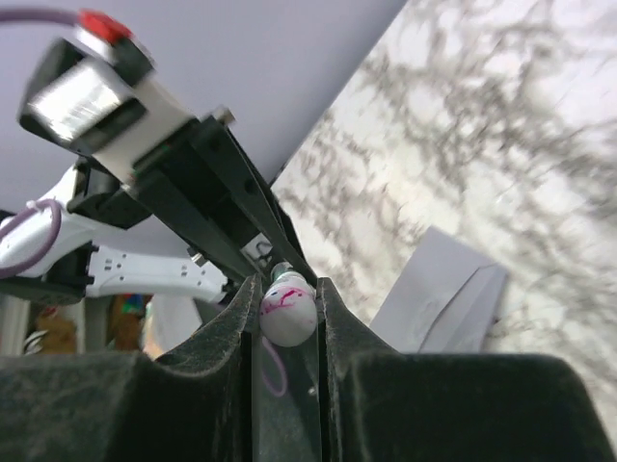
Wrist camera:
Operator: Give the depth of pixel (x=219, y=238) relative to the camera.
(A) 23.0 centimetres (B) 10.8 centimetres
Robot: A
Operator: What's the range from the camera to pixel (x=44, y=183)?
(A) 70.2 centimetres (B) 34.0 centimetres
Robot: A
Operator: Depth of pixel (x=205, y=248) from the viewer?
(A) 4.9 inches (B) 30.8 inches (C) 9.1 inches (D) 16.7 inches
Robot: C
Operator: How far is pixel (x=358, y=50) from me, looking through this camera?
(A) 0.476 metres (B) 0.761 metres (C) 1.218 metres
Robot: B
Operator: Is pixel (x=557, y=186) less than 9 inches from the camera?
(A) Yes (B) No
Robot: B
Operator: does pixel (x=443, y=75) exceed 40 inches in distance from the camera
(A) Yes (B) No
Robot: B
